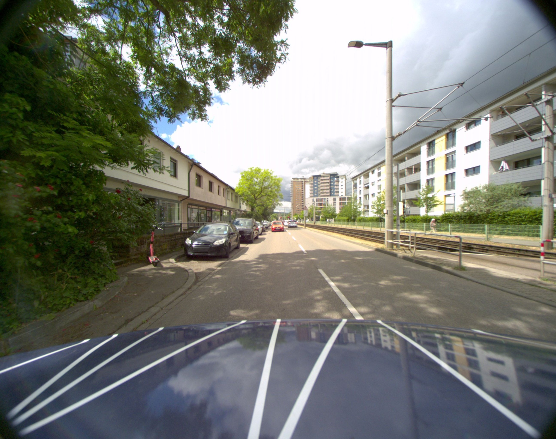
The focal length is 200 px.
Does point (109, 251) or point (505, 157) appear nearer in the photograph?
point (109, 251)

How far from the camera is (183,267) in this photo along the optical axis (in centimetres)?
705

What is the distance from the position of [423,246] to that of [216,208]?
875 inches

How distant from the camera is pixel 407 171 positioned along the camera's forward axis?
112 feet

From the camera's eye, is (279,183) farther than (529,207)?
Yes

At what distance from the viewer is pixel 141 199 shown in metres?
12.3

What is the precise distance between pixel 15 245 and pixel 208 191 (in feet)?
65.2

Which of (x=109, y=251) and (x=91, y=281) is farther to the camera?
(x=109, y=251)

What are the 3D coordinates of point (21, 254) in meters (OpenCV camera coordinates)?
(-3.26, 0.41, 2.47)

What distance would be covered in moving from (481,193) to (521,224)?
4.39m

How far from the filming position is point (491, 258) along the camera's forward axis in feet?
27.7

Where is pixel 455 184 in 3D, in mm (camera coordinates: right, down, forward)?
(22458, -4737, 24898)

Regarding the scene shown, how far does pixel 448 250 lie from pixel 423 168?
985 inches

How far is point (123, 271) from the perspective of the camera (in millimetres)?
5933

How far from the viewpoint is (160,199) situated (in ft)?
43.4

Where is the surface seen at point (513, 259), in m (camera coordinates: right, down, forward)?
(9.81, 1.60, 8.16)

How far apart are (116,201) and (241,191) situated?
25480mm

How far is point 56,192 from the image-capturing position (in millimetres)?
2610

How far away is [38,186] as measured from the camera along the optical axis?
255 cm

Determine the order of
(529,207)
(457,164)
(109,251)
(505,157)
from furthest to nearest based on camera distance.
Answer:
1. (457,164)
2. (505,157)
3. (529,207)
4. (109,251)

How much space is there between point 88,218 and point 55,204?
1.32 feet

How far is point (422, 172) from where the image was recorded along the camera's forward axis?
30403 mm

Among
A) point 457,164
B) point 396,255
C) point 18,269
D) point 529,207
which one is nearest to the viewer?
point 18,269
